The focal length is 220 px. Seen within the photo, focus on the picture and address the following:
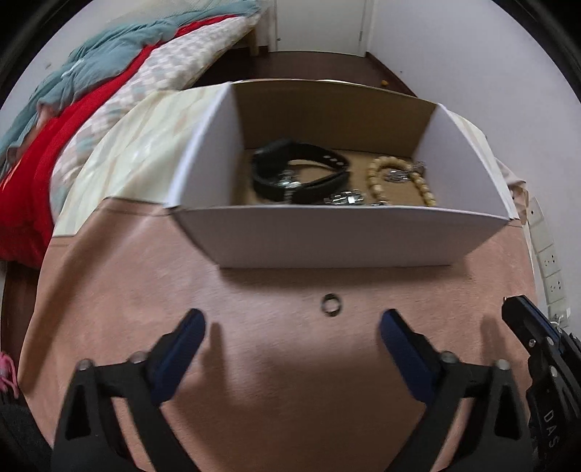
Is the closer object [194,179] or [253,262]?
[194,179]

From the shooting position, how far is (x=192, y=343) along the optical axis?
0.304 feet

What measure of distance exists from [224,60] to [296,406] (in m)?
2.253

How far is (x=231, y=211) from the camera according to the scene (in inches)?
3.13

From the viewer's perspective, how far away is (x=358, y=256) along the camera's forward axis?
0.399ft

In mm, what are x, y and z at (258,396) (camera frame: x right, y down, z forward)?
(-20, 88, 108)

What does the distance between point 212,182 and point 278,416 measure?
0.467ft

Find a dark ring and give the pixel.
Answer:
(331, 306)

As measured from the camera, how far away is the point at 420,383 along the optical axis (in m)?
0.064

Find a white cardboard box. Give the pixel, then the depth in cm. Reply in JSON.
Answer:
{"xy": [338, 232], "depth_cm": 9.6}

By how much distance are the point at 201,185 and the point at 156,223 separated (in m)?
0.084

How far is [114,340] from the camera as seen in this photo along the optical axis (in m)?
0.114

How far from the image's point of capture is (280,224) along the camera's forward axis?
8.9 cm

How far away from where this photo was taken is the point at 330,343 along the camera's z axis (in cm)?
12.2

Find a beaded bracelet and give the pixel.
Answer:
(396,178)

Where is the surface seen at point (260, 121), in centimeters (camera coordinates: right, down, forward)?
(-2.6, -10.3, 16.2)

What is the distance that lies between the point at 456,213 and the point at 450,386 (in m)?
0.072

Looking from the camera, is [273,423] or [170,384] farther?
[273,423]

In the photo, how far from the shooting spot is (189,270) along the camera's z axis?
140 millimetres

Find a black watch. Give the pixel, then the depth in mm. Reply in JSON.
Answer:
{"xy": [298, 173], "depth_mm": 175}

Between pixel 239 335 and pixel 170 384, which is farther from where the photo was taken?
pixel 239 335
